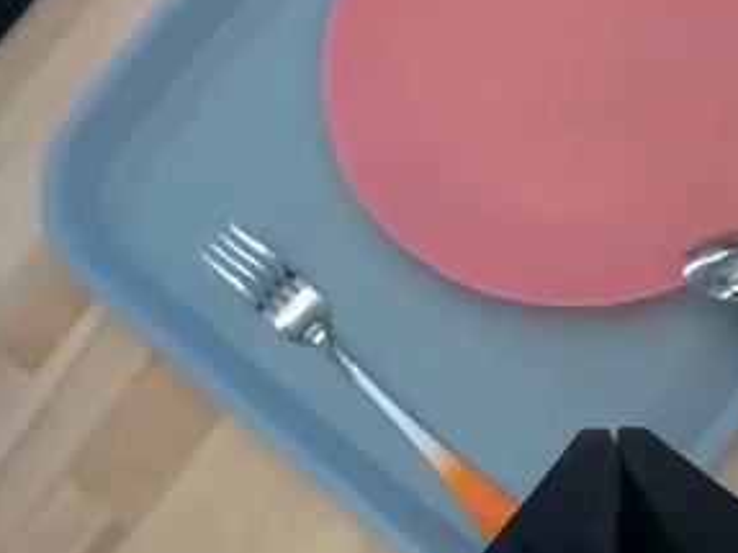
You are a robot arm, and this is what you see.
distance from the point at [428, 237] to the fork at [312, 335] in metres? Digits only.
0.074
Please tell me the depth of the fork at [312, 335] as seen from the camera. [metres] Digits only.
0.411
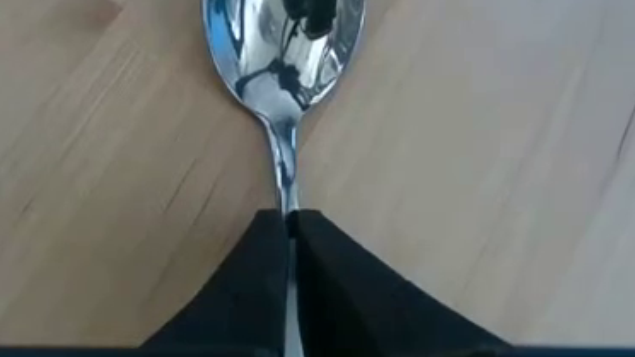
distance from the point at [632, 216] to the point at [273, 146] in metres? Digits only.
0.071
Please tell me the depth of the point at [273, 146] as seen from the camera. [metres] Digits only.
0.096
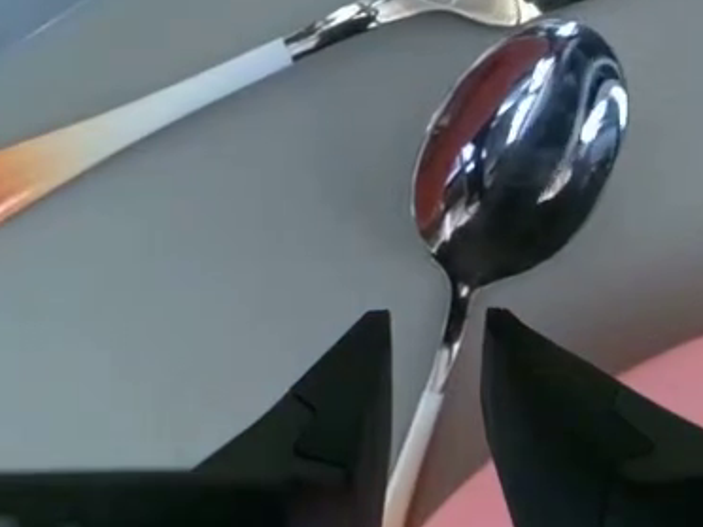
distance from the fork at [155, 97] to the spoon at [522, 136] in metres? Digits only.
0.072
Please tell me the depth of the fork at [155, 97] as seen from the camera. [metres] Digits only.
0.123
